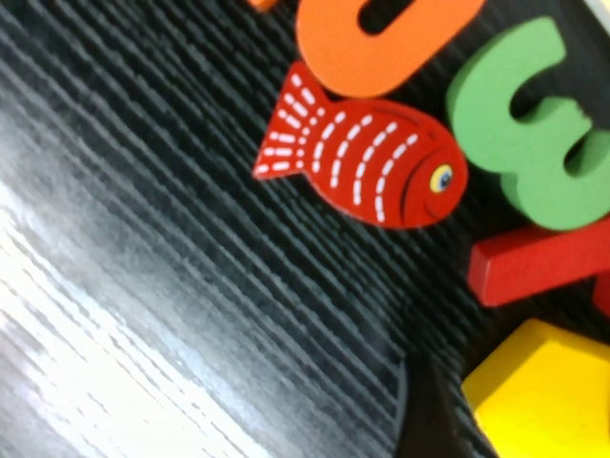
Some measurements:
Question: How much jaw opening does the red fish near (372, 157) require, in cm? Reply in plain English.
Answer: For the red fish near (372, 157), the width is 2.2 cm.

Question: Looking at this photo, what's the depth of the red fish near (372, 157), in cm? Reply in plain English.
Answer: Relative to the camera, the red fish near (372, 157) sits at a depth of 10.6 cm.

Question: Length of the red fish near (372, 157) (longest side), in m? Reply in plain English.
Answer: The real-world length of the red fish near (372, 157) comes to approximately 0.038 m.

